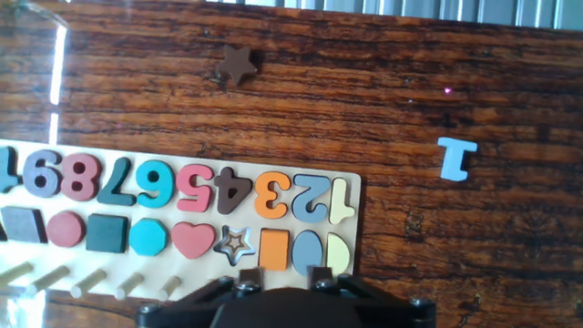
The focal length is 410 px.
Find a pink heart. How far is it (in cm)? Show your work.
Pixel: (193, 237)
Opposite edges: (172, 239), (212, 243)
Size in the image = √((212 - 172)² + (243 - 239)²) = 40 px
Real size ≈ 4.0 cm
Depth = focal length × real size / size in the image = 410 × 4.0 / 40 = 41.0 cm
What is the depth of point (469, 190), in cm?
42.3
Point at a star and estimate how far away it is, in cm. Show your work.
Pixel: (235, 65)
Opposite edges: (225, 59), (256, 70)
Size in the image = √((256 - 225)² + (70 - 59)²) = 33 px
Real size ≈ 3.2 cm
Depth = focal length × real size / size in the image = 410 × 3.2 / 33 = 39.8 cm
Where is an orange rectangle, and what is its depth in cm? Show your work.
Pixel: (274, 247)
Opposite edges: (272, 270), (275, 230)
Size in the image = √((275 - 272)² + (270 - 230)²) = 40 px
Real size ≈ 4.0 cm
Depth = focal length × real size / size in the image = 410 × 4.0 / 40 = 41.0 cm
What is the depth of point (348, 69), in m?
0.420
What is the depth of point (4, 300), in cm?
42.4
